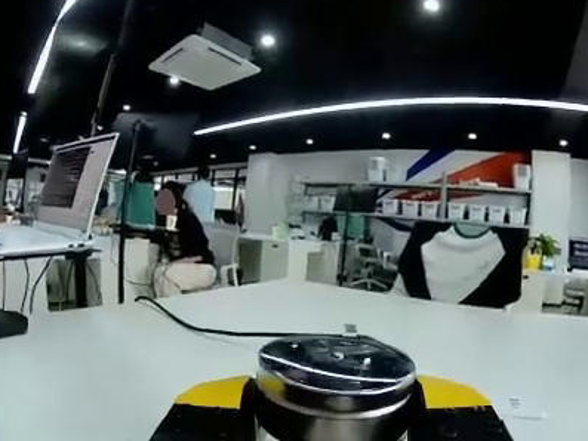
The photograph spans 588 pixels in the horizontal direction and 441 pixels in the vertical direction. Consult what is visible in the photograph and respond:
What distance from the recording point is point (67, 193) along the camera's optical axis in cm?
63.3

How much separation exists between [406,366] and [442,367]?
14.66 inches

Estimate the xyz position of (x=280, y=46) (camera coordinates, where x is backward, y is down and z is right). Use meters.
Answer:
(-3.151, -1.959, -0.199)

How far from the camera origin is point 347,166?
5.45 m

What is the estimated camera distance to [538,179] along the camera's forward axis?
3.66 metres

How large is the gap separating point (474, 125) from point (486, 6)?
273.7 cm

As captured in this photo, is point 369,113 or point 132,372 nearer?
point 132,372

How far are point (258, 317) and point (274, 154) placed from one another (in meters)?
5.23

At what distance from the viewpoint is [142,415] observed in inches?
9.33

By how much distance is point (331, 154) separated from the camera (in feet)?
18.11

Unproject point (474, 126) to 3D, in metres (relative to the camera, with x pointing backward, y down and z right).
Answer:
(-4.276, -1.569, 2.842)

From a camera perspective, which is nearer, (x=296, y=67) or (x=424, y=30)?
(x=424, y=30)

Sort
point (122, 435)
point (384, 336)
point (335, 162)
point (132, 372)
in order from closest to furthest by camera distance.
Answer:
point (122, 435) < point (132, 372) < point (384, 336) < point (335, 162)

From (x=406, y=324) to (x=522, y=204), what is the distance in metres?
4.53

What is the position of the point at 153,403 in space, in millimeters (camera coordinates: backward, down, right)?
(-261, 184, -152)

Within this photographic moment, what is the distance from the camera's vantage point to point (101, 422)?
0.20m

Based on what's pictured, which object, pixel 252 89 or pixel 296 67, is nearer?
pixel 296 67

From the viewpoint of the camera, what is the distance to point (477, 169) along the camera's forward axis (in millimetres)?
4437

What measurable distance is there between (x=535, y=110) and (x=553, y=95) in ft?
2.08

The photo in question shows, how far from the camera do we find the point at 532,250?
227.2cm

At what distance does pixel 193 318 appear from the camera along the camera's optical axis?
56.0 centimetres

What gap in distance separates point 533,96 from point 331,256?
3517 mm

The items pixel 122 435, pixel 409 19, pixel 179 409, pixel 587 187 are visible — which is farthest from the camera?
pixel 587 187
